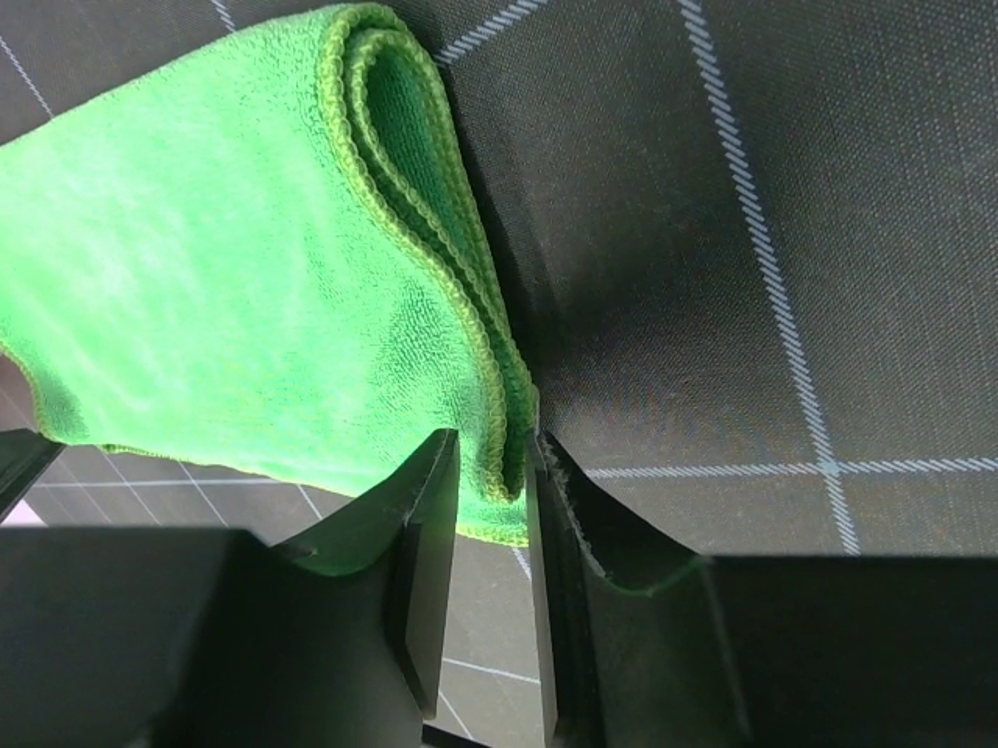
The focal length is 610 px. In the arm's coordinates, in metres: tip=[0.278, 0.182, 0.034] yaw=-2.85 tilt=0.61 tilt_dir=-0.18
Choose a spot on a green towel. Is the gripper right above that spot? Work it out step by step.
Green towel: pixel (234, 281)
Spot straight below the gripper: (500, 435)
Offset right in the image ≈ -0.098 m
Offset up in the image ≈ 0.016 m
Image right, in the arm's axes = (cos(yaw), sin(yaw)) = (cos(-2.85), sin(-2.85)) = (-0.958, -0.287)
Image up, in the arm's axes = (-sin(yaw), cos(yaw)) = (0.287, -0.958)
Move = offset right × image right + offset up × image up = -0.098 × (-0.958, -0.287) + 0.016 × (0.287, -0.958) = (0.098, 0.013) m
Target = tip + move = (0.278, 0.182) + (0.098, 0.013) = (0.376, 0.195) m
Distance to move = √(0.098² + 0.013²) = 0.099 m
Lined up (within 0.02 m)? 0.099 ≥ 0.02, so no
